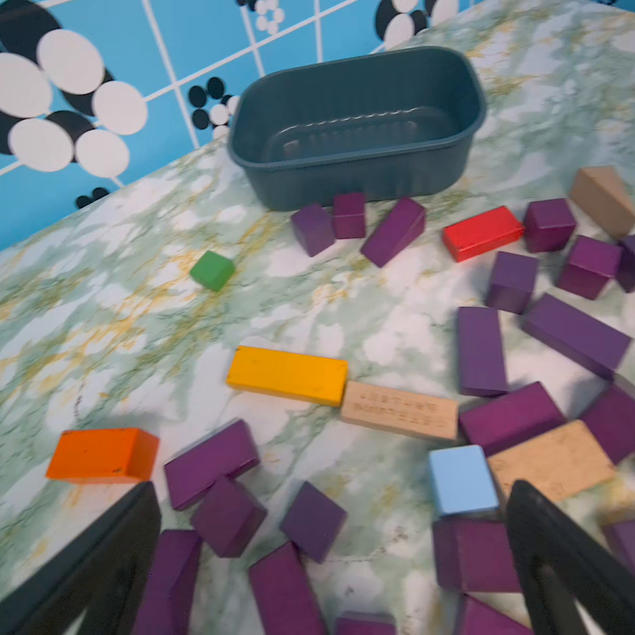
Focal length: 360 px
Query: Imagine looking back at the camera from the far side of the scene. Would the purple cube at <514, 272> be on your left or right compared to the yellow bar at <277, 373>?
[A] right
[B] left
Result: B
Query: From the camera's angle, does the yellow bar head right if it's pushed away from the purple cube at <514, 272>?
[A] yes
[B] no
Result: B
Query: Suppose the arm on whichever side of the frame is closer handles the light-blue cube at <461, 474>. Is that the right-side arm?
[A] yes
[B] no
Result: A
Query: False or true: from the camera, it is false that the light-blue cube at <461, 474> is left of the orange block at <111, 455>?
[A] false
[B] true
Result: B
